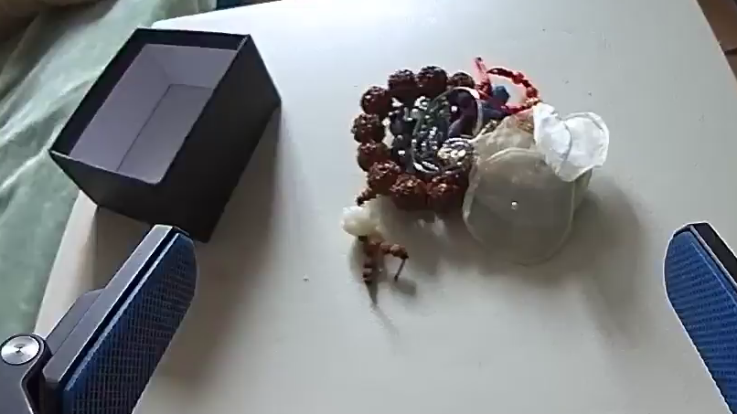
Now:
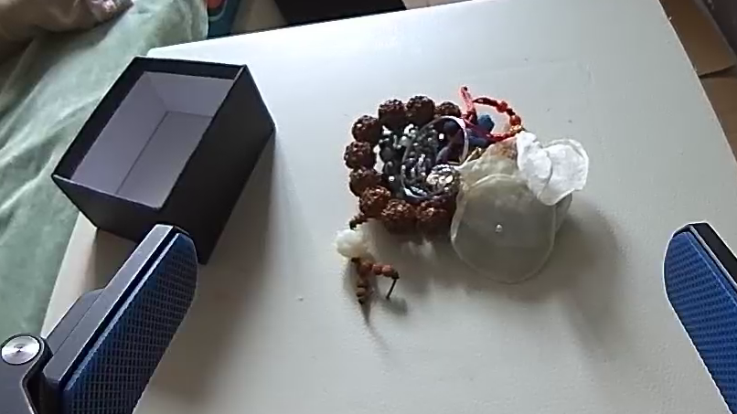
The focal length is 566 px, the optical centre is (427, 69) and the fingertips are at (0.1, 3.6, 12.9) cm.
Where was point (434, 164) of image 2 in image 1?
[447, 138]
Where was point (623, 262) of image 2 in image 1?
[645, 243]
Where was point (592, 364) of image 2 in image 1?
[611, 351]
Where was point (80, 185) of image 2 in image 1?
[79, 162]
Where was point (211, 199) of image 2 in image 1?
[214, 174]
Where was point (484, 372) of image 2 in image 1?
[497, 359]
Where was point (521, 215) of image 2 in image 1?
[539, 192]
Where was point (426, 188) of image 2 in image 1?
[438, 163]
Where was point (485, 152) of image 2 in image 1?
[501, 124]
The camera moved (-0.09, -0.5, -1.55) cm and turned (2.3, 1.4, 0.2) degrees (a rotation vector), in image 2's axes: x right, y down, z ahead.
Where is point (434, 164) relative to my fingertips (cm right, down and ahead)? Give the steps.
Same point in image 1: (447, 138)
Lens distortion: small
Without the rotation = (447, 138) rotated by (-2.3, -1.4, -0.2) degrees = (434, 161)
Disparity in y = 161 − 164 = -3 px, too small to triangulate
Estimated depth ≈ 31.1 cm
Right of the camera = (x − centre x) × depth ÷ focal length = (434 − 427) × 31.1 ÷ 566 = 0.4 cm
Down from the camera = (y − centre y) × depth ÷ focal length = (164 − 69) × 31.1 ÷ 566 = 5.2 cm
Offset = (right, down, depth) − fingertips = (0.4, 5.2, 31.1) − (0.1, 3.6, 12.9) = (0.3, 1.6, 18.2) cm
Between the fingers? no
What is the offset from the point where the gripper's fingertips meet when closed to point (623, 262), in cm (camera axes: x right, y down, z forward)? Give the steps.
Same point in image 1: (645, 243)
Lens distortion: large, but it has little effect on this depth
Without the rotation = (645, 243) rotated by (-2.3, -1.4, -0.2) degrees = (633, 266)
Disparity in x = 633 − 623 = 10 px
Pixels from centre = 633 − 427 = 206 px
Depth = (focal length × move right − pixels from centre × move ahead) ÷ disparity = (566 × (-0.09) − 206 × (-1.55)) ÷ 10 = (-50.94 − (-319.3)) ÷ 10 = 268.36 ÷ 10 = 26.8 cm
Right of the camera ≈ 10.1 cm
Down from the camera ≈ 10.0 cm
Offset = (right, down, depth) − fingertips = (10.1, 10.0, 26.8) − (0.1, 3.6, 12.9) = (10.0, 6.4, 13.9) cm
Between the fingers? no
